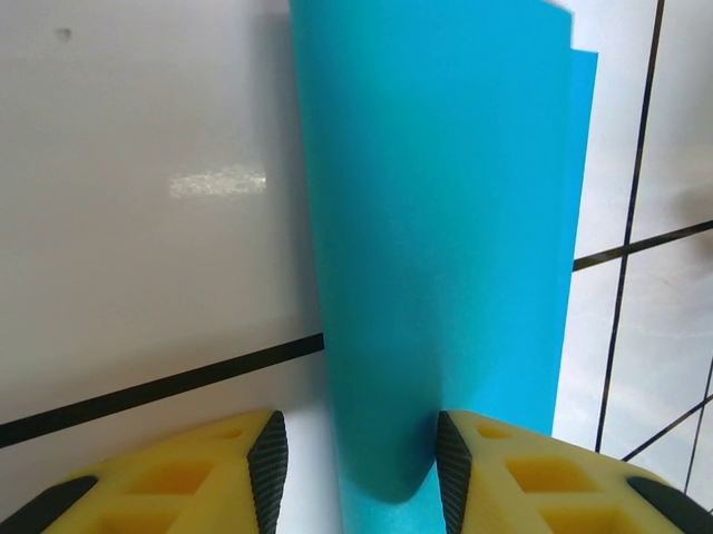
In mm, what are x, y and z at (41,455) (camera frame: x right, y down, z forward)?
(-51, 30, 71)

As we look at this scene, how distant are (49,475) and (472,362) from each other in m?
0.091

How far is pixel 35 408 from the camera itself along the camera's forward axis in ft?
0.227

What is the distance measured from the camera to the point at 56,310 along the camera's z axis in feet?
0.221

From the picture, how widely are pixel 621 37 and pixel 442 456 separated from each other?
0.124 metres

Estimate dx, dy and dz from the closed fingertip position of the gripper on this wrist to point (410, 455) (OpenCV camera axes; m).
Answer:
(0.012, 0.010, 0.010)

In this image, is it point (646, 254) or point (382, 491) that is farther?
point (646, 254)

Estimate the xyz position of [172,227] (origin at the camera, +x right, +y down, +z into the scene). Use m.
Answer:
(-0.031, -0.007, 0.073)

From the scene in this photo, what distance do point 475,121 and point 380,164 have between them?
0.088ft

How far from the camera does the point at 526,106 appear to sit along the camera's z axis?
0.343ft

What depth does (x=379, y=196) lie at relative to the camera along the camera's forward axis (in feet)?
0.281

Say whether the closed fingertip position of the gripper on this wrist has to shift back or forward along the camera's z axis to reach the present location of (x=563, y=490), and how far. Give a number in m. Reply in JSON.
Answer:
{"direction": "back", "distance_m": 0.025}

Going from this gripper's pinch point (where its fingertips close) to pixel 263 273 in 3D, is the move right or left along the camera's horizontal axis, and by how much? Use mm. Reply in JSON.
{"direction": "left", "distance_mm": 19}

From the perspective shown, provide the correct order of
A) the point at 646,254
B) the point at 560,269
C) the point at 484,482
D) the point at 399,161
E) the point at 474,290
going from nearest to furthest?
1. the point at 484,482
2. the point at 399,161
3. the point at 474,290
4. the point at 560,269
5. the point at 646,254

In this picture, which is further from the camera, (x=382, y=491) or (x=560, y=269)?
(x=560, y=269)

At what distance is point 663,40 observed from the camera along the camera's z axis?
0.442ft

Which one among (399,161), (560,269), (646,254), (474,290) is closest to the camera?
(399,161)

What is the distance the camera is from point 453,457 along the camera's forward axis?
79mm

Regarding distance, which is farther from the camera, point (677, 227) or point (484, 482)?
point (677, 227)

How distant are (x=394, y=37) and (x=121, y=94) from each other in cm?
4.7

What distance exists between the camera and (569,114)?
118mm

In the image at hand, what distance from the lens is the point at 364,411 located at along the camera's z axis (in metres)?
0.097

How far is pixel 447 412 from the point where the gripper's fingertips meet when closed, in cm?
1.9

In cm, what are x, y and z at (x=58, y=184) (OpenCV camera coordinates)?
(-4.3, -1.3, 6.4)

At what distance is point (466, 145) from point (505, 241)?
2.9cm

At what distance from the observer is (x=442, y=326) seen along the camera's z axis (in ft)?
0.336
